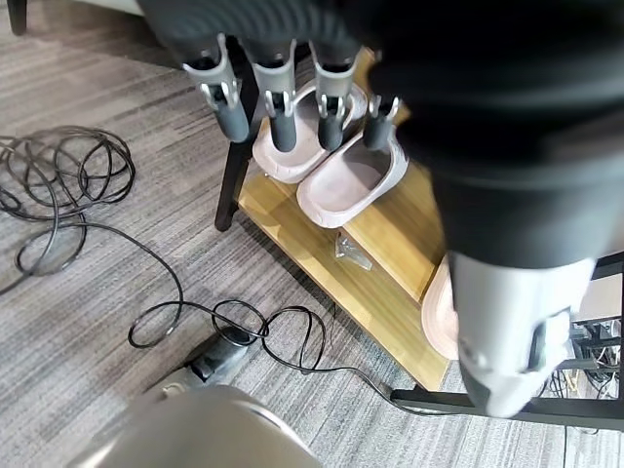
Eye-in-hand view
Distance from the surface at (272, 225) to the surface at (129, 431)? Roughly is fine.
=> around 457 mm
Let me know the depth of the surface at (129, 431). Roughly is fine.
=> around 181 mm
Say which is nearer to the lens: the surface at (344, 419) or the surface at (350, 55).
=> the surface at (350, 55)
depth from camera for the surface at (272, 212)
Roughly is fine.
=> around 621 mm
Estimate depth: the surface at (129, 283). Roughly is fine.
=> around 548 mm
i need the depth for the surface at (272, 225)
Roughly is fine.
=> around 609 mm
